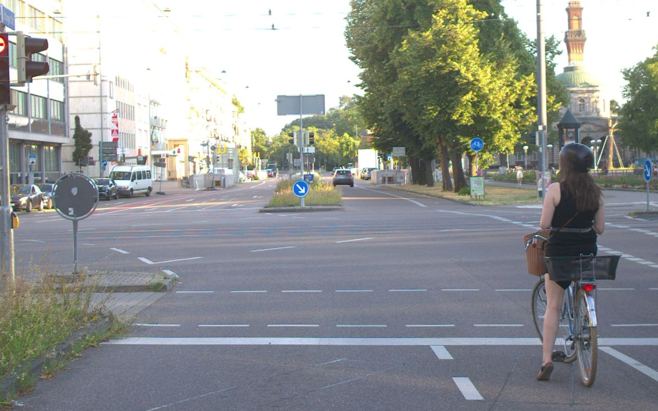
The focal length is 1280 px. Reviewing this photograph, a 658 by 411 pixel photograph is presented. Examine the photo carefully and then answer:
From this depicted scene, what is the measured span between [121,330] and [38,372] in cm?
316

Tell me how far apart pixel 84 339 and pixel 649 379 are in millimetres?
4665

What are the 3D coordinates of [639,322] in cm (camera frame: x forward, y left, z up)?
(1355, -329, -123)

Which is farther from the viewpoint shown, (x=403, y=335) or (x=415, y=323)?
(x=415, y=323)

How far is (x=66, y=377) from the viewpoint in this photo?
368 inches

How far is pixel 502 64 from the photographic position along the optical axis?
66.9 meters

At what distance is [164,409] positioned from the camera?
825cm

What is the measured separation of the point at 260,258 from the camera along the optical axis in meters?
22.7

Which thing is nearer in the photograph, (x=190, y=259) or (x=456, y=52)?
(x=190, y=259)

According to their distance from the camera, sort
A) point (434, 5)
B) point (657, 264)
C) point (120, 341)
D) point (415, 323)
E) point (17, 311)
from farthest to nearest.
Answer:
point (434, 5), point (657, 264), point (415, 323), point (120, 341), point (17, 311)

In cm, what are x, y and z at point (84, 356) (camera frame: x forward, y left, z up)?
(1004, 192, -119)

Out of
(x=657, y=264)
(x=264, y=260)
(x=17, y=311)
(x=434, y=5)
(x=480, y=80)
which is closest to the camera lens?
(x=17, y=311)

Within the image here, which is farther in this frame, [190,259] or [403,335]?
[190,259]

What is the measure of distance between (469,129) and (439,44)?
187 inches

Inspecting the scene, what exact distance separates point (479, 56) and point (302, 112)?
50.0 feet

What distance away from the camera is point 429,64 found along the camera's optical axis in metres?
66.3

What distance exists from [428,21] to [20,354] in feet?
222

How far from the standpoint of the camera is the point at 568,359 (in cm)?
955

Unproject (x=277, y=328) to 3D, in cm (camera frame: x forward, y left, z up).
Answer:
(1281, 52, -122)

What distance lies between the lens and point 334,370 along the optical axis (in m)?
9.97

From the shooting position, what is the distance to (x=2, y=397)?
314 inches

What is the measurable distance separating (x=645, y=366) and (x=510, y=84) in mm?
57980

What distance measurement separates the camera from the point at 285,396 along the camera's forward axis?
29.0ft
